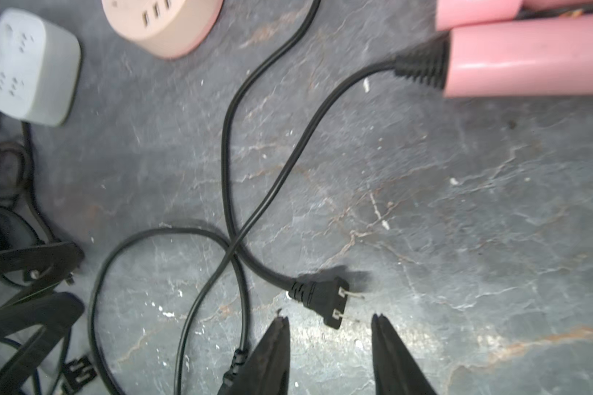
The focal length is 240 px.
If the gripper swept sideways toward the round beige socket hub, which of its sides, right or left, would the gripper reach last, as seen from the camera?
Left

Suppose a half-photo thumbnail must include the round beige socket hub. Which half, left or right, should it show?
Left

